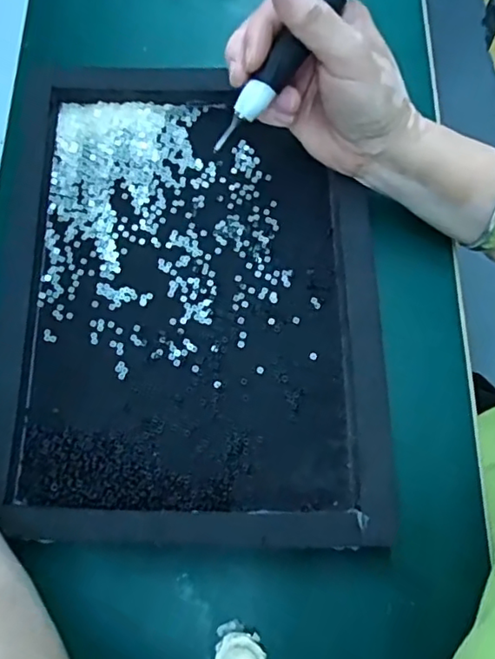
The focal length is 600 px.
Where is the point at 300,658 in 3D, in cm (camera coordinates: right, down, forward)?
(2.6, 16.7, 30.5)

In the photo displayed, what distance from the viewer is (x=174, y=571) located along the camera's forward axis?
12.30 inches

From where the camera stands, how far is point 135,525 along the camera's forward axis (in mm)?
308

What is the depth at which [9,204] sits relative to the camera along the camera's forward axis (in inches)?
15.13

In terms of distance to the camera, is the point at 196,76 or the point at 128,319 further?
the point at 196,76

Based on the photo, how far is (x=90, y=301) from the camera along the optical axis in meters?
0.355

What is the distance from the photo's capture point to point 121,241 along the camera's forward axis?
0.368 m

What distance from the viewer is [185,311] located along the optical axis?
1.155 ft

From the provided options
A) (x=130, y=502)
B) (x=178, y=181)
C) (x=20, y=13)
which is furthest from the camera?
(x=20, y=13)

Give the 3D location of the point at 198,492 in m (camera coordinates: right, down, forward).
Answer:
(-0.026, 0.086, 0.315)

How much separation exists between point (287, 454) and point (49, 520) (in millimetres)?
129

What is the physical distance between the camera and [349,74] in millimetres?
303

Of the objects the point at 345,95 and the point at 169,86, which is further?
the point at 169,86

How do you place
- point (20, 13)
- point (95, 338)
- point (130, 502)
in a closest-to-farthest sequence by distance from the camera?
point (130, 502) < point (95, 338) < point (20, 13)

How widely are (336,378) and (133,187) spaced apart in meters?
0.177

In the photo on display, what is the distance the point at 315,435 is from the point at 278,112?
0.183m

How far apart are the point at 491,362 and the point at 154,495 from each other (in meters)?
0.971

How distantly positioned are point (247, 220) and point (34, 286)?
13.8 cm

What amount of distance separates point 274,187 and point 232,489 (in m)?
0.190

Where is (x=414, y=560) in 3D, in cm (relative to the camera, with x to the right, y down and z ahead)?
(9.2, 12.7, 33.4)

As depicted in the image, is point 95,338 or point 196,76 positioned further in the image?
point 196,76

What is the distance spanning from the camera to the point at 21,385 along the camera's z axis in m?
0.339

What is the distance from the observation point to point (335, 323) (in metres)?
0.352
